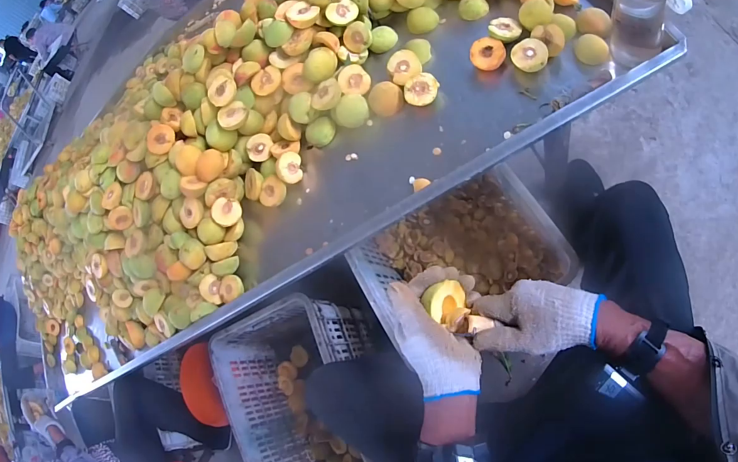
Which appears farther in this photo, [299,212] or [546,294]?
[299,212]

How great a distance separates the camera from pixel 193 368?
3.521ft

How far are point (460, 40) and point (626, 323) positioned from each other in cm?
57.3

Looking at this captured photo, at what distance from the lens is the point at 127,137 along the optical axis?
715 millimetres

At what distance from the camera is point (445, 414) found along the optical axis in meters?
0.372

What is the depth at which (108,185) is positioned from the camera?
77.0cm

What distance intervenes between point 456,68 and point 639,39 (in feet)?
1.088

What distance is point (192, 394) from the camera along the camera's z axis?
39.86 inches

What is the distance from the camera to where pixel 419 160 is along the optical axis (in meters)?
0.625

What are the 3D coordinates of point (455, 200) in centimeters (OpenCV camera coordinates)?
(21.0, -7.3, 92.9)

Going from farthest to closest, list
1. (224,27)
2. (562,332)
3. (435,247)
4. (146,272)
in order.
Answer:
(435,247) > (146,272) > (224,27) > (562,332)

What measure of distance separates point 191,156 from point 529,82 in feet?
2.183

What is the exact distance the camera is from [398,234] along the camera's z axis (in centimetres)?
98.0

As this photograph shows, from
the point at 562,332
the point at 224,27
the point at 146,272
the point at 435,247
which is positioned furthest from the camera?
the point at 435,247

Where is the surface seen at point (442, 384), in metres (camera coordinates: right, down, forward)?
(0.073, 0.161, 0.376)

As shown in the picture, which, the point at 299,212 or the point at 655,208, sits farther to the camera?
the point at 299,212

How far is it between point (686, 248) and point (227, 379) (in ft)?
3.992

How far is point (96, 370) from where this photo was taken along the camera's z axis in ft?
3.207

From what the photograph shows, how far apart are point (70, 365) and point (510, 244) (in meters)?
1.578

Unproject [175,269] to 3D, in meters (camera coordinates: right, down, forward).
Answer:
(-0.413, 0.084, 0.746)

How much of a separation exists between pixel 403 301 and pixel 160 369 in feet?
3.720

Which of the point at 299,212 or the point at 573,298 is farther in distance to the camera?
the point at 299,212

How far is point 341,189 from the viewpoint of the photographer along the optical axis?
2.279ft
